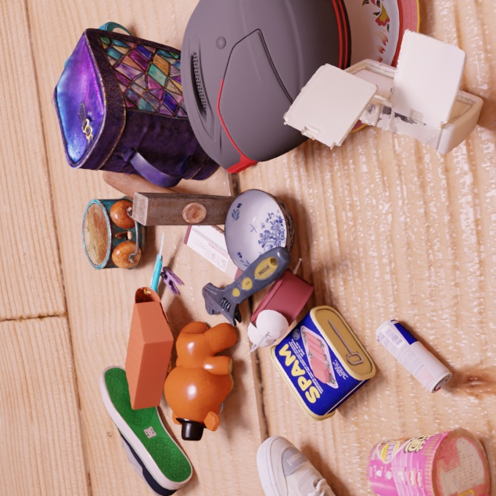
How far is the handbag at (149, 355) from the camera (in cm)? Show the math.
Endpoints: (153, 290), (136, 409)
Actual span: about 18.8 cm
Span in pixels = sqrt((153 - 136)^2 + (409 - 290)^2) = 120 px
Focal length: about 720 px
Depth = focal length * actual span / span in pixels = 720 * 18.8 / 120 = 112.8 cm
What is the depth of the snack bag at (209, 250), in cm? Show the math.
Endpoints: (186, 232), (240, 272)
Actual span: about 9.7 cm
Span in pixels = sqrt((240 - 186)^2 + (272 - 232)^2) = 67 px
Depth = focal length * actual span / span in pixels = 720 * 9.7 / 67 = 104.2 cm
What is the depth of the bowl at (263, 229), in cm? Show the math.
Endpoints: (245, 191), (245, 269)
Actual span: about 10.4 cm
Span in pixels = 269 - 191 = 78 px
Depth = focal length * actual span / span in pixels = 720 * 10.4 / 78 = 96.0 cm
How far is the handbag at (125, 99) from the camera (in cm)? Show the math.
Endpoints: (67, 162), (215, 162)
Actual span: about 20.4 cm
Span in pixels = 215 - 67 = 148 px
Depth = focal length * actual span / span in pixels = 720 * 20.4 / 148 = 99.2 cm
